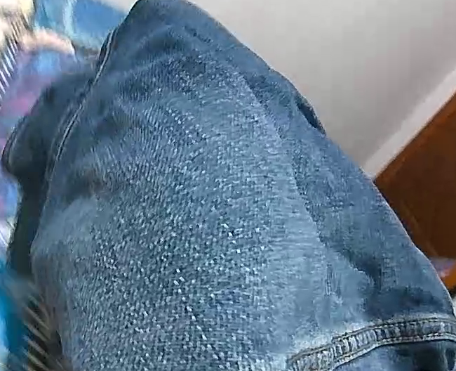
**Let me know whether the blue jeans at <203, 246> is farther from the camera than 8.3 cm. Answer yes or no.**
yes

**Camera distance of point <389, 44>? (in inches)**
71.8 in

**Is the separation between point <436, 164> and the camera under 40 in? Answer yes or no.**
no

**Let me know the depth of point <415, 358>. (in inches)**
6.0 in

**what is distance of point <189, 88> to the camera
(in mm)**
140 mm

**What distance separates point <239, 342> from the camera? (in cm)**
9.5 cm

